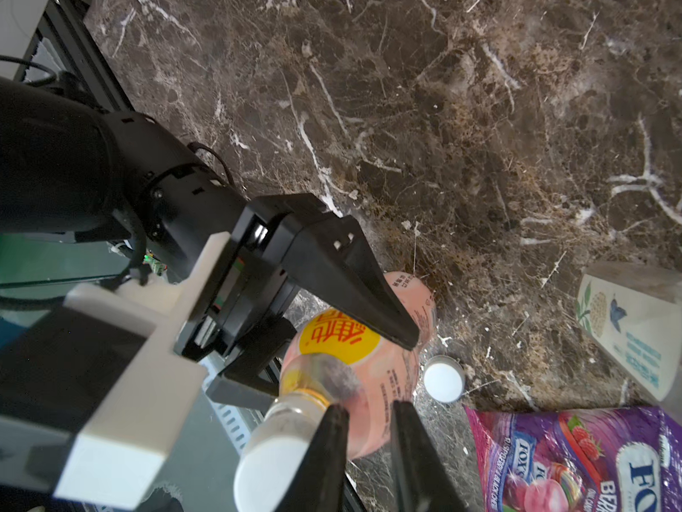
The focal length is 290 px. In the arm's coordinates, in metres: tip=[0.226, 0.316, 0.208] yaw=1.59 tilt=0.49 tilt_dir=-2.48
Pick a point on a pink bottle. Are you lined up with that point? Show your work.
Pink bottle: at (343, 365)
Where the gripper would land: (395, 369)
Offset right in the picture ≈ -0.021 m
Offset up in the picture ≈ 0.004 m
Picture right, in the arm's axes = (cos(yaw), sin(yaw)) = (cos(1.59), sin(1.59)) = (-0.019, 1.000)
Picture up, in the arm's axes = (-sin(yaw), cos(yaw)) = (-1.000, -0.019)
Move = offset right × picture right + offset up × picture up = -0.021 × (-0.019, 1.000) + 0.004 × (-1.000, -0.019) = (-0.004, -0.021) m
Target = tip + move = (0.226, 0.316) + (-0.004, -0.021) = (0.222, 0.295) m
Length of the move = √((-0.004)² + (-0.021)²) = 0.021 m
Lined up (within 0.02 m)? 0.021 ≥ 0.02, so no
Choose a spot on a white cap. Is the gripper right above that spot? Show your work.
White cap: at (443, 377)
Where the gripper would land: (395, 369)
Offset right in the picture ≈ 0.013 m
Offset up in the picture ≈ -0.073 m
Picture right, in the arm's axes = (cos(yaw), sin(yaw)) = (cos(1.59), sin(1.59)) = (-0.019, 1.000)
Picture up, in the arm's axes = (-sin(yaw), cos(yaw)) = (-1.000, -0.019)
Move = offset right × picture right + offset up × picture up = 0.013 × (-0.019, 1.000) + (-0.073) × (-1.000, -0.019) = (0.073, 0.014) m
Target = tip + move = (0.226, 0.316) + (0.073, 0.014) = (0.299, 0.330) m
Length of the move = √(0.073² + 0.014²) = 0.074 m
Lined up (within 0.02 m)? 0.074 ≥ 0.02, so no
